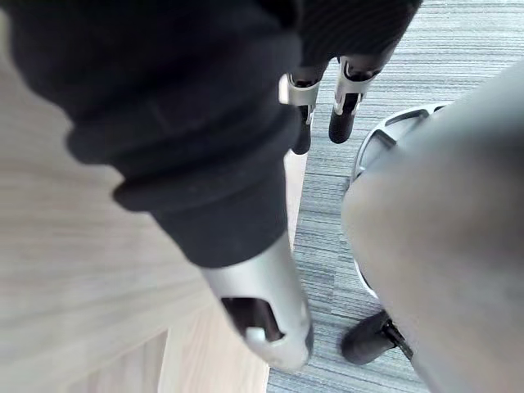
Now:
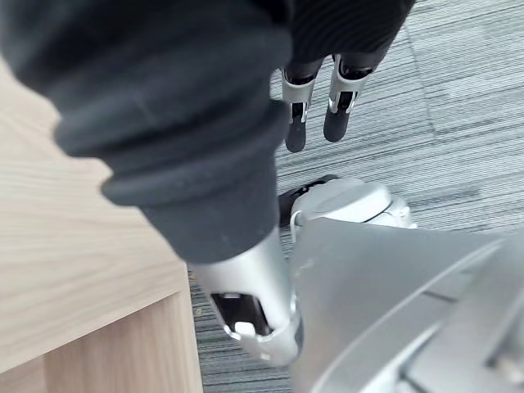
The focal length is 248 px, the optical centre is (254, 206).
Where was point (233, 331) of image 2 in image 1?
on the gripper
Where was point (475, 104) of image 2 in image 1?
out of view
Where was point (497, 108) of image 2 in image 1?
out of view
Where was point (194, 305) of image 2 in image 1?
hidden
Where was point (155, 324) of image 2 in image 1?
hidden
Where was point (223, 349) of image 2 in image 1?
hidden
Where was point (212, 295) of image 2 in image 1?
on the gripper
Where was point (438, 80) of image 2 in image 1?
out of view
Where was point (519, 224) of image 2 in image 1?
out of view
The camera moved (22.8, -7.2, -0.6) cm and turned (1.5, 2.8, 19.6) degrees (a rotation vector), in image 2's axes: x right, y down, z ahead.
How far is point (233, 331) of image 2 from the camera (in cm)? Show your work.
Same point in image 1: it moves with the camera, so can't triangulate
Estimated depth ≈ 7.3 cm
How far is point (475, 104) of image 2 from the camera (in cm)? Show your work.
Same point in image 1: out of view, so can't triangulate
Estimated depth ≈ 50.6 cm
